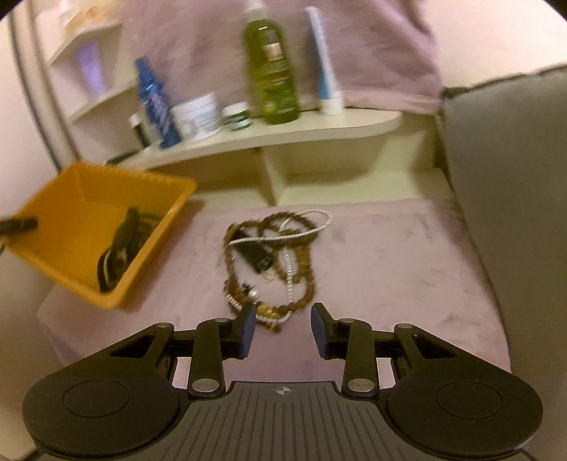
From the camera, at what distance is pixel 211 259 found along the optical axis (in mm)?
291

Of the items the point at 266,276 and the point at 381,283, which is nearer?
the point at 381,283

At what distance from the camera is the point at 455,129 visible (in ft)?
0.750

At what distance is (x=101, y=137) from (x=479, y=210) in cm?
59.6

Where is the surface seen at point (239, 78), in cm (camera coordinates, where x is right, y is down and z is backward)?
(-5.7, -22.8, -30.9)

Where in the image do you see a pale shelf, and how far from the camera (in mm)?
(319,129), 260 mm

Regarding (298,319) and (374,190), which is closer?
(298,319)

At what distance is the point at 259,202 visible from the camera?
366 mm

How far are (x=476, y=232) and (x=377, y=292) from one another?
0.120 meters

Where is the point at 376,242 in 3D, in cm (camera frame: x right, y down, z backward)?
(9.6, -0.2, -25.3)

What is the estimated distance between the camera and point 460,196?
24.0 cm

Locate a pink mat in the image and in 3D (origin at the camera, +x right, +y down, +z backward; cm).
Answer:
(407, 255), at (12.1, 1.1, -23.1)

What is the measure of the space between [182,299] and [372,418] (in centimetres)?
24.5

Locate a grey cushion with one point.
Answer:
(514, 177)

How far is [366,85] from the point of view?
0.902ft

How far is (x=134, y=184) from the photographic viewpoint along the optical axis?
1.166 ft

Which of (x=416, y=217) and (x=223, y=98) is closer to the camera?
(x=416, y=217)

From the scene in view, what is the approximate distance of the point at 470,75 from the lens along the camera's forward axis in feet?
0.790

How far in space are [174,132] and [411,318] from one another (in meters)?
0.388

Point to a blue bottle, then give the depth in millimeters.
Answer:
(155, 103), 312 millimeters

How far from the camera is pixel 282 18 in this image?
9.28 inches

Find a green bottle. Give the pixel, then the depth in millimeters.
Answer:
(270,67), 254 millimeters
